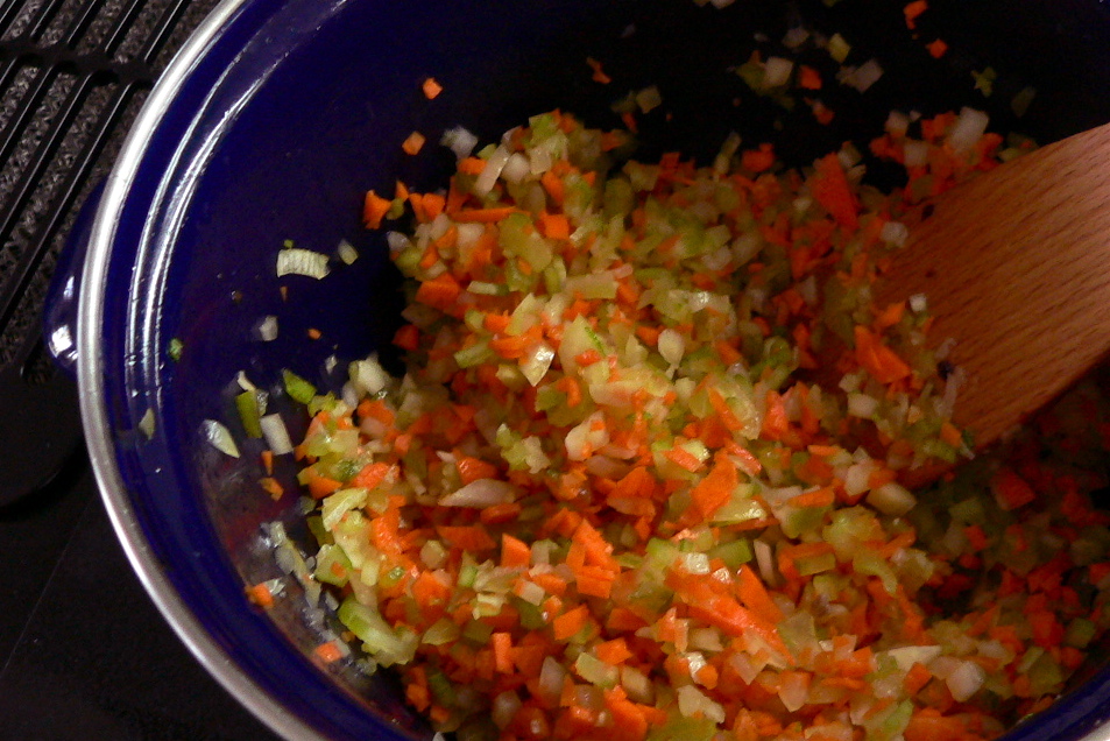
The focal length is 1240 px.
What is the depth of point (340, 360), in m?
0.260
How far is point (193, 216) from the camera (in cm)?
21.7
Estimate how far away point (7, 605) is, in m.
0.266
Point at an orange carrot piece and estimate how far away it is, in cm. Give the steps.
Location: (485, 214)
Opposite edges: (454, 218), (517, 211)
Apparent size = √((517 − 454)² + (218 − 211)²) = 63 px
Physical size ≈ 1.3 cm
Depth = focal length × physical size ÷ apparent size = 1240 × 1.3 ÷ 63 = 25.6 cm
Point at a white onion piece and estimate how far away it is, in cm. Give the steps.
Location: (480, 494)
Opposite edges: (439, 500), (515, 489)
Apparent size = √((515 − 439)² + (500 − 489)²) = 77 px
Physical size ≈ 1.5 cm
Depth = focal length × physical size ÷ apparent size = 1240 × 1.5 ÷ 77 = 24.2 cm
